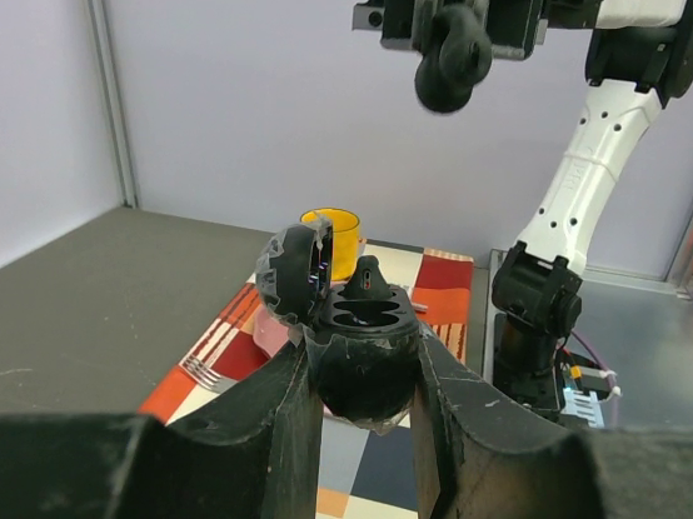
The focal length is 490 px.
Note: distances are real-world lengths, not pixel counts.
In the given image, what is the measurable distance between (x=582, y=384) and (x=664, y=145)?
40.0cm

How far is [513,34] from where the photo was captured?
0.610 feet

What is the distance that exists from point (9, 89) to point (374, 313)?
0.846 metres

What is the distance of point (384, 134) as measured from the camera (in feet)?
2.658

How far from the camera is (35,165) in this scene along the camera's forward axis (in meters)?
0.801

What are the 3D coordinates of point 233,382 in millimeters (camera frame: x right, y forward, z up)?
(-125, 541, -136)

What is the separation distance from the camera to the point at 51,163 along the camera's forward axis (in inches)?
32.66

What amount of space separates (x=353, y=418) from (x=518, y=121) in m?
0.765

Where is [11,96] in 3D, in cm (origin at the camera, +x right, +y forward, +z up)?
(-50.0, 74.4, 24.3)

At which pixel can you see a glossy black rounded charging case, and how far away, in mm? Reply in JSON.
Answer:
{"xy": [357, 392], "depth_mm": 91}

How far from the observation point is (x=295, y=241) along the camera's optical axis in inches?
4.10

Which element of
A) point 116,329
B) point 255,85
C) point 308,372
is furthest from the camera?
point 255,85

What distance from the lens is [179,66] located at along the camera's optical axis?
86.8 cm

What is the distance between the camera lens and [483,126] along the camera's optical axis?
76.9cm

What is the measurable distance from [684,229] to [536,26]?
0.722 meters

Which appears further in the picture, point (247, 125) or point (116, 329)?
point (247, 125)

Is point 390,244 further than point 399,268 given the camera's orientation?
Yes

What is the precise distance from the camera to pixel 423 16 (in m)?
0.125
